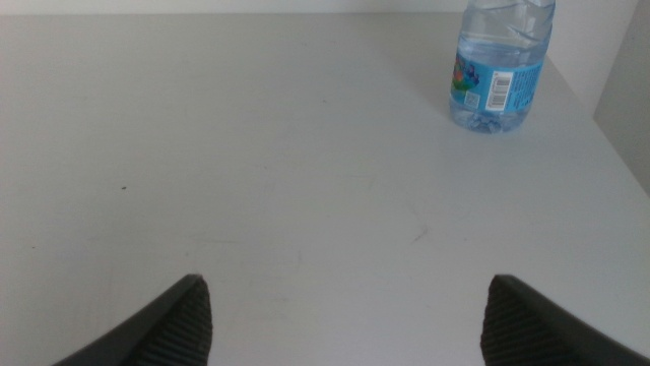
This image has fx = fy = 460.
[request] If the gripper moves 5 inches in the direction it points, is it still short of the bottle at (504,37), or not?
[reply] yes
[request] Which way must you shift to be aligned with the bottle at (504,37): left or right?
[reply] right
